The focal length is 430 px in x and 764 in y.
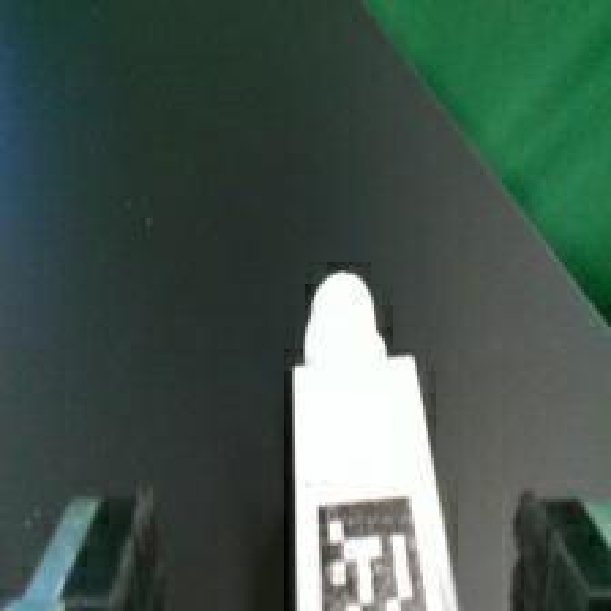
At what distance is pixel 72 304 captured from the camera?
0.555ft

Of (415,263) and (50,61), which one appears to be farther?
(50,61)

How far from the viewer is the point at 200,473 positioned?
13.3cm

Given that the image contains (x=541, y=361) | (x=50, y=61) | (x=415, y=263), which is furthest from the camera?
(x=50, y=61)

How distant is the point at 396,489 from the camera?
0.09m

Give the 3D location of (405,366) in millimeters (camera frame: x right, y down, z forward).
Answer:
(24, 9, 106)

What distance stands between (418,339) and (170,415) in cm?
8.7

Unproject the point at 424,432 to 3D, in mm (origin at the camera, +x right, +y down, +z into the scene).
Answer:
(26, 17, 97)

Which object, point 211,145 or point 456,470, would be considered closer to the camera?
point 456,470

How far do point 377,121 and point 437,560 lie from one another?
0.525ft

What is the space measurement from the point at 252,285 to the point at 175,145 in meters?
0.08

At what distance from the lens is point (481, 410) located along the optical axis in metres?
0.14

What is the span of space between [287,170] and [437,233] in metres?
0.07

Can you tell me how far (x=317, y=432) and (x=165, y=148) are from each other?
0.15 metres

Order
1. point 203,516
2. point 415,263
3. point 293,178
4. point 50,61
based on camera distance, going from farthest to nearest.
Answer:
point 50,61
point 293,178
point 415,263
point 203,516

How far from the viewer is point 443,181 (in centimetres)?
19.7

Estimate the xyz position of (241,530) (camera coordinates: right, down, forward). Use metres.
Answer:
(-0.020, 0.037, 0.125)

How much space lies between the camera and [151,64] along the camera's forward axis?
25.9 centimetres

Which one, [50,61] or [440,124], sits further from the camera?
[50,61]

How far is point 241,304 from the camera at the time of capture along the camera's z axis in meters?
0.17

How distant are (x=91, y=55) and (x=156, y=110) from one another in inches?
2.63

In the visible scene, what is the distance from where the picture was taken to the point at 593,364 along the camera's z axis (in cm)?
14.7

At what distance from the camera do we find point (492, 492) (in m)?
0.13
